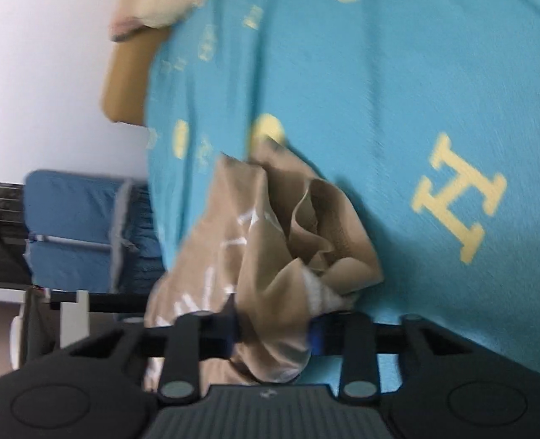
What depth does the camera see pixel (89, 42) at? 0.892 m
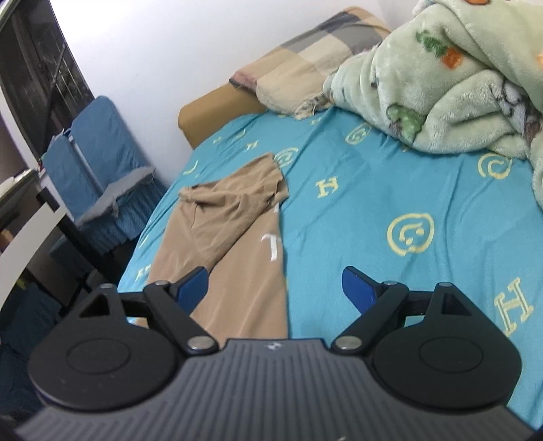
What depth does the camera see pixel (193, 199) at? 0.451 m
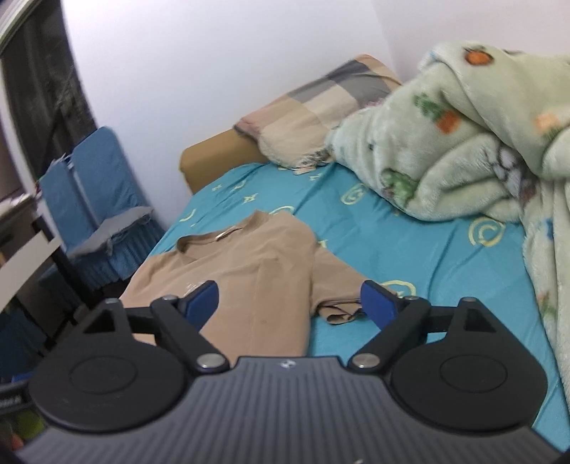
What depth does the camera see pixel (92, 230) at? 1.259 m
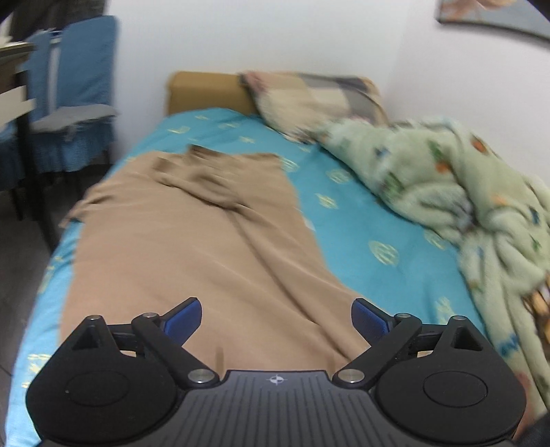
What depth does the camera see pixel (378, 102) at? 1.038 m
